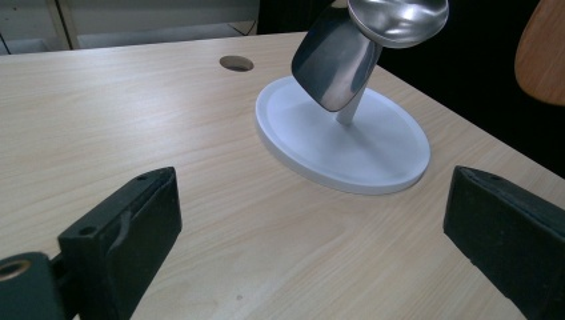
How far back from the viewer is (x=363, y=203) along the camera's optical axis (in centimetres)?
26.7

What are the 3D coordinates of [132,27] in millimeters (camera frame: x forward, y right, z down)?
(1324, -693, -613)

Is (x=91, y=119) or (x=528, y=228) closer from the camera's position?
(x=528, y=228)

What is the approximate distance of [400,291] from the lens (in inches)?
8.26

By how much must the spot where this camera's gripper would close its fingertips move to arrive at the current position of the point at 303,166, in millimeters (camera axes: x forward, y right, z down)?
(159, 10, -2)

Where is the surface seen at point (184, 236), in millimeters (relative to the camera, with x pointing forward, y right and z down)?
(209, -71, 55)

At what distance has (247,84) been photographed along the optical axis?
0.38 meters

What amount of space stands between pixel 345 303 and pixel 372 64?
0.19 m

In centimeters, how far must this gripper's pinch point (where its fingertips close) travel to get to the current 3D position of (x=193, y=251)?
12.7

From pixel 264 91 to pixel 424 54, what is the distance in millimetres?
608

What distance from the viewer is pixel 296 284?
0.653 ft

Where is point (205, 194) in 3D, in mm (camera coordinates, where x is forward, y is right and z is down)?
(240, -64, 28)

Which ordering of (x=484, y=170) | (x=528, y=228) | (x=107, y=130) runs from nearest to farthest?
(x=528, y=228)
(x=107, y=130)
(x=484, y=170)

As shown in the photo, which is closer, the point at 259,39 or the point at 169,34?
the point at 259,39

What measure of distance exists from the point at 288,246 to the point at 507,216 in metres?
0.17

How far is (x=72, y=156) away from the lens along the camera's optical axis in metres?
0.24

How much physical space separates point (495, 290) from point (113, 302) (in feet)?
0.89

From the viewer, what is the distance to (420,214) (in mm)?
271

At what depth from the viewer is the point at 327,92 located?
0.26m

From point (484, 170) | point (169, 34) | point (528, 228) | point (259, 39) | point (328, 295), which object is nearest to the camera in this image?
point (528, 228)

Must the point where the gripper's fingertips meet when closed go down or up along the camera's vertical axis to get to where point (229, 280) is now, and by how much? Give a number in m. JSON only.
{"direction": "down", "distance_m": 0.073}

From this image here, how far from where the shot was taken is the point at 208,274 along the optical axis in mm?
193

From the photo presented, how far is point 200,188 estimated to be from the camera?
0.796ft

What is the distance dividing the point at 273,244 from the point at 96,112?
0.22 m

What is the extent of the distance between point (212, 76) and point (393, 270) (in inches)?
12.08

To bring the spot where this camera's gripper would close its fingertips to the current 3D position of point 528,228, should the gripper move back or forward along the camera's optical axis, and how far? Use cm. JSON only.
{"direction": "back", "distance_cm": 4.9}
